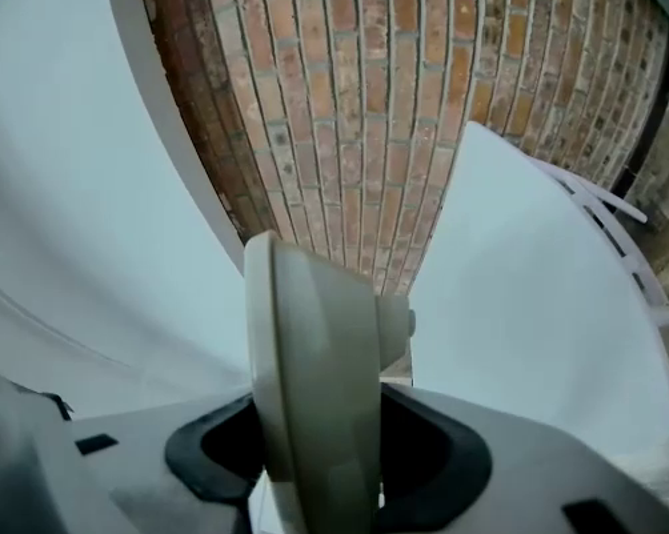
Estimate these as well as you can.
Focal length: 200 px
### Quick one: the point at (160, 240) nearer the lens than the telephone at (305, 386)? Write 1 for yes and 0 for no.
0

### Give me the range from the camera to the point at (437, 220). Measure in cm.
Around 58.0 centimeters.

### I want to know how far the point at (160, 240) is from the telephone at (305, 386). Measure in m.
Around 0.770 meters.

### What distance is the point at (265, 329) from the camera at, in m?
Around 0.071 meters.

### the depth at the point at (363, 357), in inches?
Around 3.4 inches.

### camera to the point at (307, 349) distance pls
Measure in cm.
Around 7.5 centimeters.

